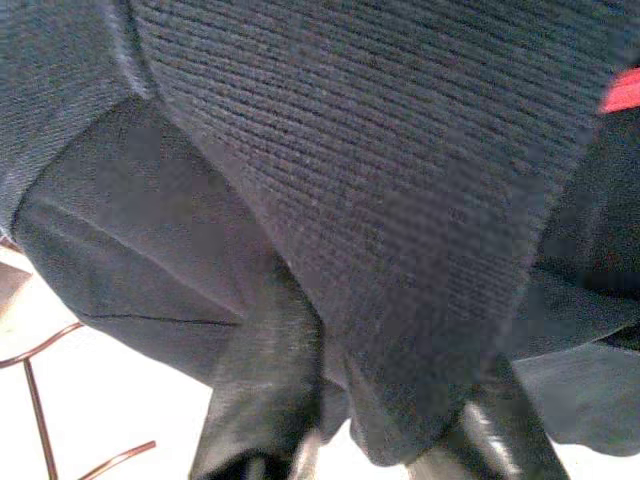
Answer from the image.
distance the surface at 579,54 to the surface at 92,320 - 148 mm
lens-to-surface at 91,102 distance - 79 mm
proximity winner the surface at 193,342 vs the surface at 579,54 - The surface at 579,54
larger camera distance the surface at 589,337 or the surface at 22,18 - The surface at 589,337
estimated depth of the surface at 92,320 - 135 mm
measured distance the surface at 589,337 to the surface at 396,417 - 114 mm
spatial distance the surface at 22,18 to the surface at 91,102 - 16 mm
